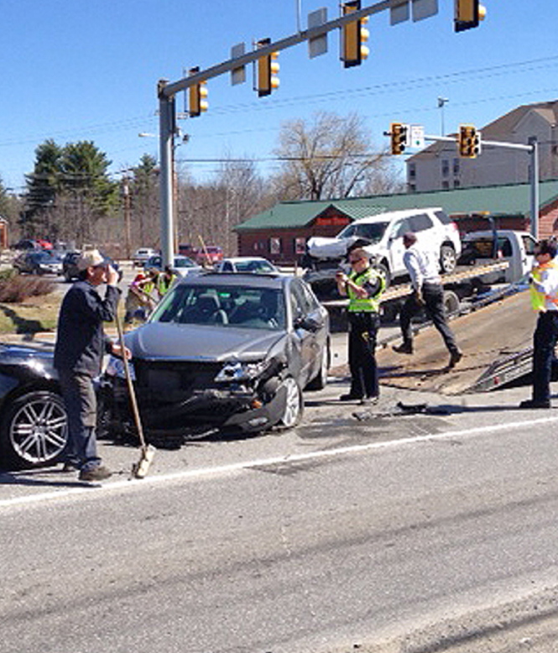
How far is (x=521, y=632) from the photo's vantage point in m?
4.85

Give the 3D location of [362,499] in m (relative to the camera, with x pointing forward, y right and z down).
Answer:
(7.34, 0.62, 1.29)

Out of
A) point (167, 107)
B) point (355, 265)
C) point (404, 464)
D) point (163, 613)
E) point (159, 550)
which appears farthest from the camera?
point (167, 107)

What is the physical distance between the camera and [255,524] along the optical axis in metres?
6.70

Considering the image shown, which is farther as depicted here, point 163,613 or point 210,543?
point 210,543

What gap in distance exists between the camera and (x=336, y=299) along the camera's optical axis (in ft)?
72.4

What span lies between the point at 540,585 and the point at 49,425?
450cm

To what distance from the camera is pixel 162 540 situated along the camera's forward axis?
634 centimetres

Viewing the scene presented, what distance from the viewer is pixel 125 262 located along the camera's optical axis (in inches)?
3006

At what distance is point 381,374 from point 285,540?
7300mm

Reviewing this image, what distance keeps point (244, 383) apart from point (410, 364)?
16.2ft

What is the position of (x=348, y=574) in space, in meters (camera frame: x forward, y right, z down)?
(5.68, 0.40, 1.43)

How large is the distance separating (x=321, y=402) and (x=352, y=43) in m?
8.85

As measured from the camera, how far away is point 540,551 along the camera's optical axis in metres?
6.11

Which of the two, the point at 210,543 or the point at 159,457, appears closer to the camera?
the point at 210,543

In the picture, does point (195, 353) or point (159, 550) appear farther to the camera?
point (195, 353)

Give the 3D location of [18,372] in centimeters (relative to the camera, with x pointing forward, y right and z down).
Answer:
(820, -217, 38)

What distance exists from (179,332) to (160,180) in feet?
41.6

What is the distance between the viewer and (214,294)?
11049mm

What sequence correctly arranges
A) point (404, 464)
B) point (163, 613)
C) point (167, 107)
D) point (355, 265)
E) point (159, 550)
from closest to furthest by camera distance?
1. point (163, 613)
2. point (159, 550)
3. point (404, 464)
4. point (355, 265)
5. point (167, 107)

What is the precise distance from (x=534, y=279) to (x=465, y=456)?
293 centimetres

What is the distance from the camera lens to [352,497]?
7419mm

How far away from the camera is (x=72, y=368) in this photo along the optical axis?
7.80 metres
